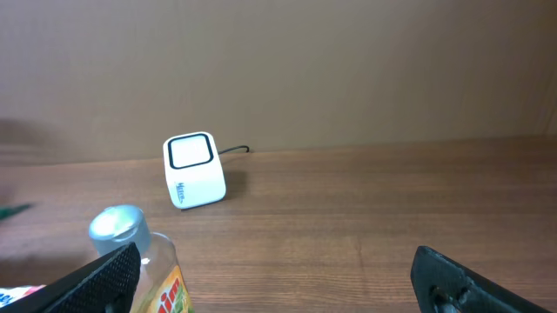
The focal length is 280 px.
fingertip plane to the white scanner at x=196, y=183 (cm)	31.8
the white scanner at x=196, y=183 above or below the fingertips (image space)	above
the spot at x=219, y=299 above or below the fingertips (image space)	below
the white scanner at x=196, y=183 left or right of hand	left
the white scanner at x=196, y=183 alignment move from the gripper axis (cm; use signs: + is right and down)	(-12.9, 15.6)
